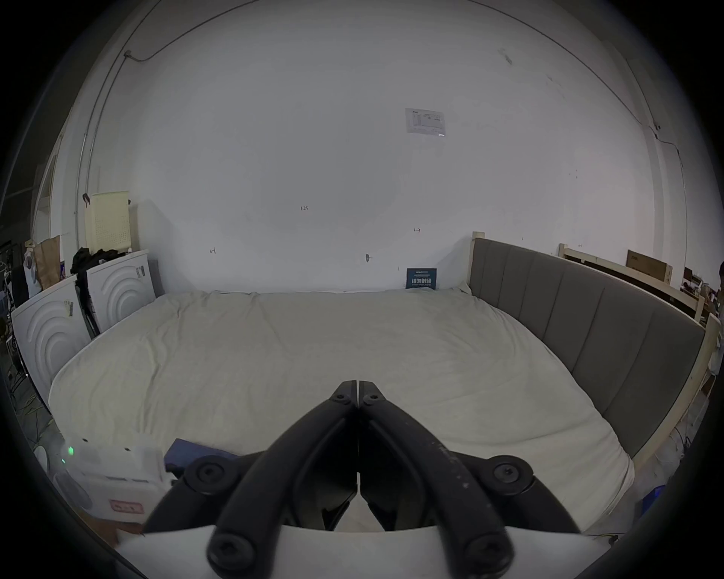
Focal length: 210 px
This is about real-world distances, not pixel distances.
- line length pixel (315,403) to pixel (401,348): 30.0 cm
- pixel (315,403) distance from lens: 42.5 cm
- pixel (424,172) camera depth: 101.1 cm
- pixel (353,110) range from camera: 89.7 cm
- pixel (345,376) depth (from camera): 51.1 cm
